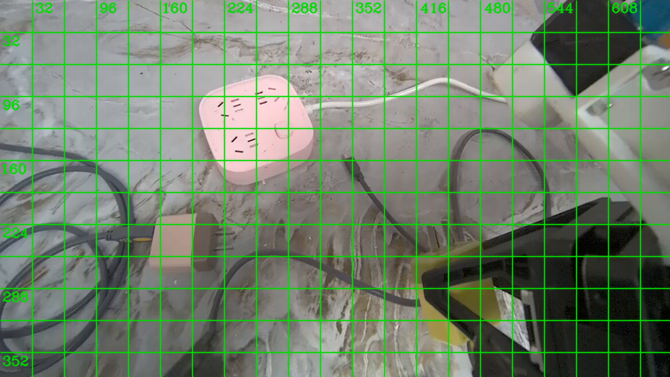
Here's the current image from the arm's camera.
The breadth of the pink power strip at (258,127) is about 9.8 centimeters.
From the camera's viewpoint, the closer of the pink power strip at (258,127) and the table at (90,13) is the pink power strip.
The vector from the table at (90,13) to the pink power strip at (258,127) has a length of 27.7 centimeters.
